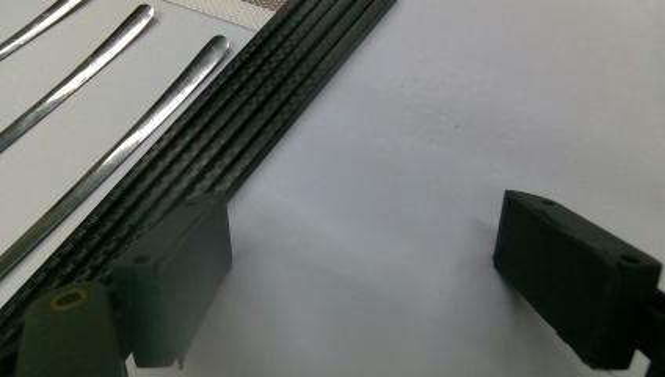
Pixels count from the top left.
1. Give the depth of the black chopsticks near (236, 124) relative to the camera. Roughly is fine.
12 cm
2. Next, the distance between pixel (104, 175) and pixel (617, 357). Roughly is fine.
15 cm
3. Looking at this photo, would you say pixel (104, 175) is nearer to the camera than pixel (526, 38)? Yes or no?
Yes
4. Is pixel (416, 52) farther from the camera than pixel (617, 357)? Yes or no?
Yes
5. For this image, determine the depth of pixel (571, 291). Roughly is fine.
7 cm
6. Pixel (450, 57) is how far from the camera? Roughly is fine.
14 cm
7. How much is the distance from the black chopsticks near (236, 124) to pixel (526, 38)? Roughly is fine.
13 cm
